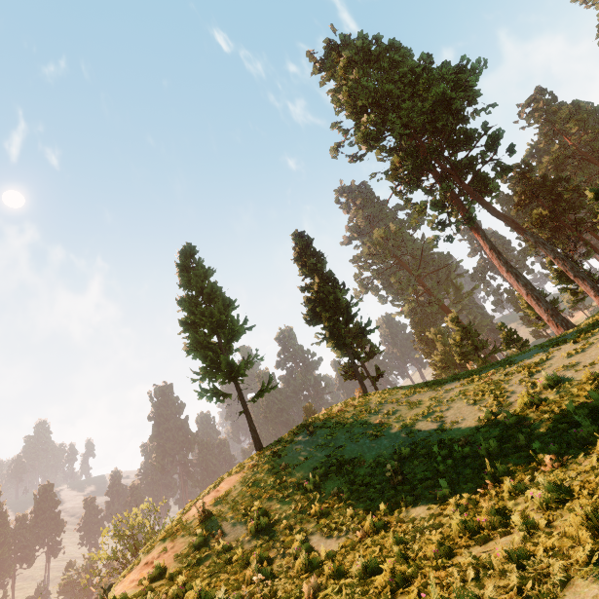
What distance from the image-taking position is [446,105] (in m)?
27.6

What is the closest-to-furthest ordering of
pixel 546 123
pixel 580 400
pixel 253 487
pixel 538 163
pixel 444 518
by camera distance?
pixel 444 518
pixel 580 400
pixel 253 487
pixel 546 123
pixel 538 163

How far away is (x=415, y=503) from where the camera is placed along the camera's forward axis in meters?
9.23

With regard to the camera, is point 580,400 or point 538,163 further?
point 538,163

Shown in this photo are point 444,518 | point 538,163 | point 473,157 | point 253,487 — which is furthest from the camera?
point 538,163

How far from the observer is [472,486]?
8.45 metres

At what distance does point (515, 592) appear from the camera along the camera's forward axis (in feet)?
11.7

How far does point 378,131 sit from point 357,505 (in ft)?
103

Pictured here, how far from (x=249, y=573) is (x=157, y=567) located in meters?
4.10

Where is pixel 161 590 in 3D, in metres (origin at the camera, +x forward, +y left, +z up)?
(9.15, 4.05, -8.49)

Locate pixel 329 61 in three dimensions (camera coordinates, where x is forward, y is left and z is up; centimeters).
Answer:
(3833, -368, 2947)

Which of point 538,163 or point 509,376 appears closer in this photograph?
point 509,376

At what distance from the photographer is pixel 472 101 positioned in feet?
105

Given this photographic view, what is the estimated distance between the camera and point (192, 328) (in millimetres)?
21893

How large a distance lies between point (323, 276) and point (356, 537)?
70.9 ft

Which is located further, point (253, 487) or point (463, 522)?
point (253, 487)

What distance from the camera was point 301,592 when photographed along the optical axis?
21.8 feet

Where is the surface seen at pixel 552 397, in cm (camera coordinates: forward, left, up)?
(1024, -821, -319)

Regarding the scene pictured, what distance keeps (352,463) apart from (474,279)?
75.0 m

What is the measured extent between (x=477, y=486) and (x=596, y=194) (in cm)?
1904

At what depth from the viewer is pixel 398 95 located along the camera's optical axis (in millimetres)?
32606

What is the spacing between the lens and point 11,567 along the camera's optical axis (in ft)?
254

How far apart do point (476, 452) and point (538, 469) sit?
2.62m
